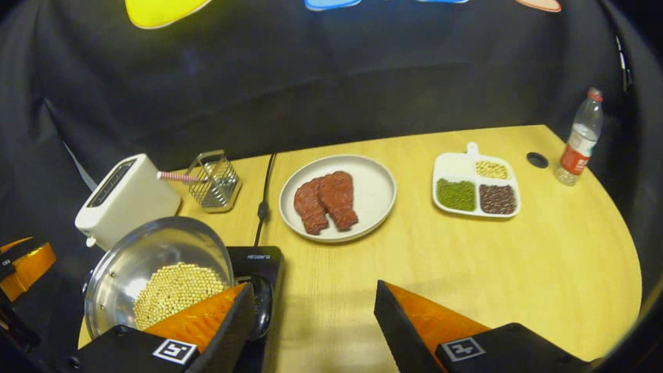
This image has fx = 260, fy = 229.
<question>How far is the wooden table at (x=515, y=265) from where the picture was taken, in cm?</question>
<answer>Approximately 27.4 cm.</answer>
<question>Give me the range from the camera to the cooktop at (x=263, y=265). [cm]</question>
<answer>It's about 31.1 cm away.</answer>
<question>what is distance of the pot at (x=138, y=265) to the camera
[cm]</question>
<answer>I'd say 27.7 cm.</answer>
<question>Could you figure out which of pixel (x=117, y=276) and pixel (x=406, y=181) is farther away?</question>
<answer>The more distant is pixel (x=406, y=181).</answer>
<question>what depth is pixel (x=242, y=264) at
[cm]</question>
<answer>The depth is 31.2 cm.</answer>
<question>Measured from the camera, is pixel (x=456, y=310) farther than pixel (x=335, y=234)? True or false?</question>
<answer>False.</answer>
<question>Estimate depth: pixel (x=386, y=200). [cm]</question>
<answer>That's 41.2 cm.</answer>
